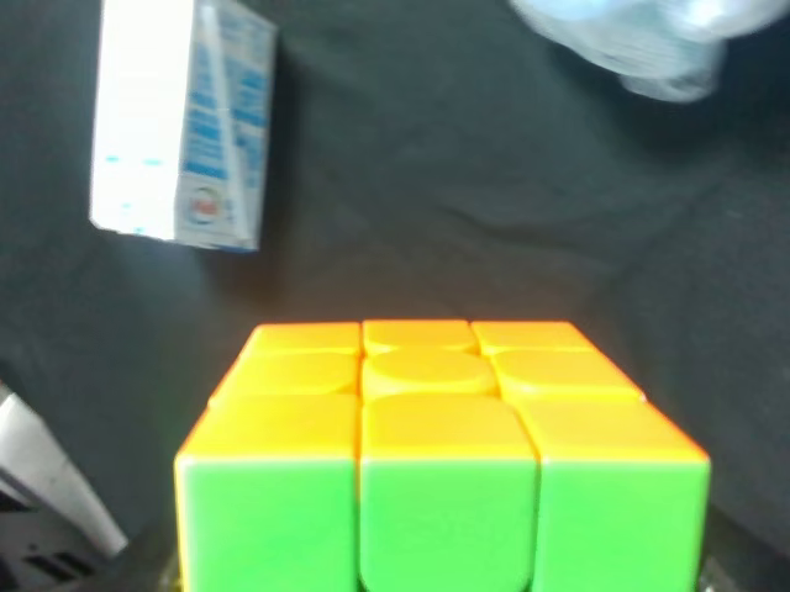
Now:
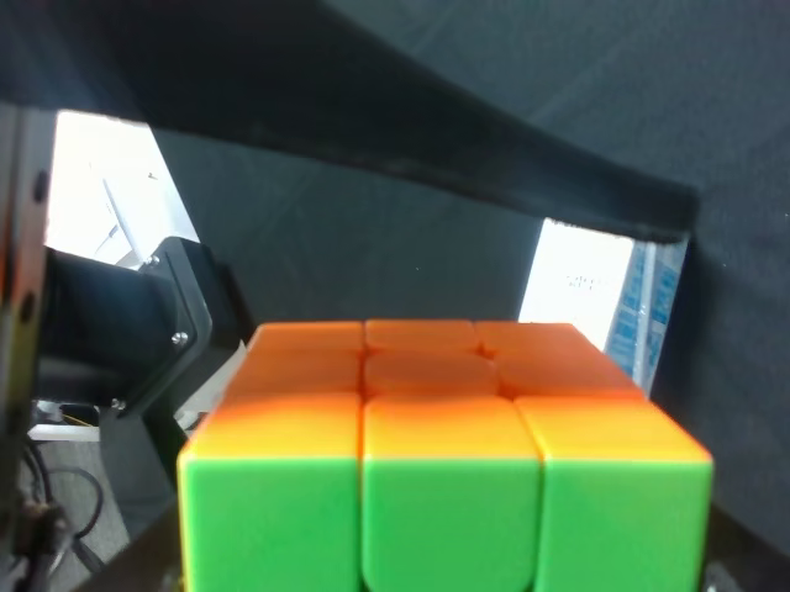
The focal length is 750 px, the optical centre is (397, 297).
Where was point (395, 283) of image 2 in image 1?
[14, 122]
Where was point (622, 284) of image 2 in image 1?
[190, 80]
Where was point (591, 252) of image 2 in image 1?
[158, 49]
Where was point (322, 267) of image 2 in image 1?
out of view
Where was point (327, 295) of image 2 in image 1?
out of view
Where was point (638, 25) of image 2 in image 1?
out of view
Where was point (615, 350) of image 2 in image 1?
[200, 151]
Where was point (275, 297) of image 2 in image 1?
out of view
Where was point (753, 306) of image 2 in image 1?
[338, 101]
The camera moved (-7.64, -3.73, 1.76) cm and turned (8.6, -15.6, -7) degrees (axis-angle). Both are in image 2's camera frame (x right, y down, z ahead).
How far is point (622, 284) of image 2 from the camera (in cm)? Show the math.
In image 1: (190, 80)
Lens distortion: small
Corrected for the turn = (190, 80) rotated by (-8.6, 15.6, 7) degrees = (422, 193)
Parallax in x = 422 − 622 = -200 px
Pixels from centre = 422 − 397 = 25 px
Depth = (focal length × move right − pixels from centre × move ahead) / parallax = (750 × (-7.64) − 25 × 1.76) / (-200) = (-5730 − 44) / (-200) = -5774 / (-200) = 28.9 cm
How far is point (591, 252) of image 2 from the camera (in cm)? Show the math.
In image 1: (158, 49)
Lens distortion: small
Corrected for the turn = (158, 49) rotated by (-8.6, 15.6, 7) degrees = (397, 164)
Parallax in x = 397 − 591 = -194 px
Pixels from centre = 397 − 397 = 0 px
Depth = (focal length × move right − pixels from centre × move ahead) / parallax = (750 × (-7.64) − 0 × 1.76) / (-194) = (-5730 − 0) / (-194) = -5730 / (-194) = 29.5 cm
